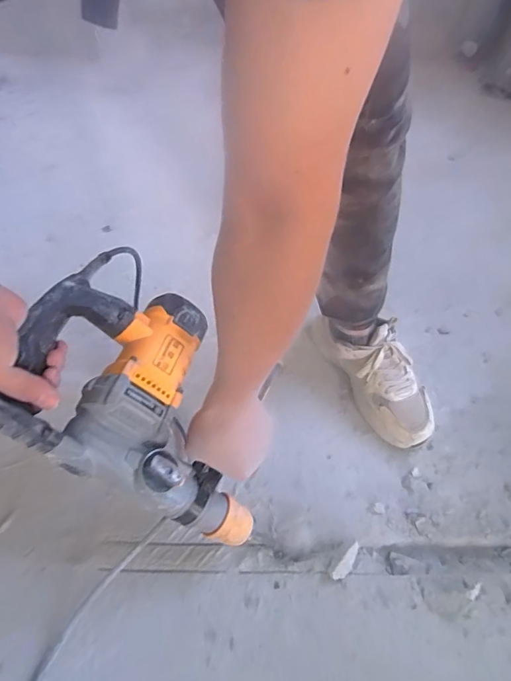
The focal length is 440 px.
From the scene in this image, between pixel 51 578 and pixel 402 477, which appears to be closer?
pixel 51 578

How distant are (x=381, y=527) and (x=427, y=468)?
126mm

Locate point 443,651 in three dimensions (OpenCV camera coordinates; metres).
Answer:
(0.222, 0.368, 0.521)

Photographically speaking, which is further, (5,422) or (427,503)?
(427,503)

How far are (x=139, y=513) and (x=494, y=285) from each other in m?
0.88

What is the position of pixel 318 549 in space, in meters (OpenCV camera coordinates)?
(0.084, 0.280, 0.590)

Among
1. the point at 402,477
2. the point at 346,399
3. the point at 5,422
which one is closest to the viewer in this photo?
the point at 5,422

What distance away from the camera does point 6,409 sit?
0.40 metres

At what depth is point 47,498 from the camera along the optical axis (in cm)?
58.6

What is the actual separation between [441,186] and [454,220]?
0.529 feet

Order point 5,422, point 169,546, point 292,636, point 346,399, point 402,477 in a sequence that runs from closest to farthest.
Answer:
point 5,422
point 292,636
point 169,546
point 402,477
point 346,399

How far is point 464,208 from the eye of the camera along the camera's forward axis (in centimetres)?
124.5

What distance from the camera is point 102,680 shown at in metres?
0.49

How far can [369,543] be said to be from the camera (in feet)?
1.97

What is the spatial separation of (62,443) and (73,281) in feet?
0.58

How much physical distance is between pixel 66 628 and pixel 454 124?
156.5 cm

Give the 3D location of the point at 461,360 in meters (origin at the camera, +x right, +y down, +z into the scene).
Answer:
(0.386, 0.038, 0.826)

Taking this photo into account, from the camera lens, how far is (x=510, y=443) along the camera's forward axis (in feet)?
2.33

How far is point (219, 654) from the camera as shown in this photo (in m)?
0.51

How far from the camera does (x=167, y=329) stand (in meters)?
0.52

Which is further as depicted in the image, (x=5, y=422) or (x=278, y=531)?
(x=278, y=531)

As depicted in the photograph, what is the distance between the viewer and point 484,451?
70.4 centimetres

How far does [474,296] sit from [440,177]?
51.5cm
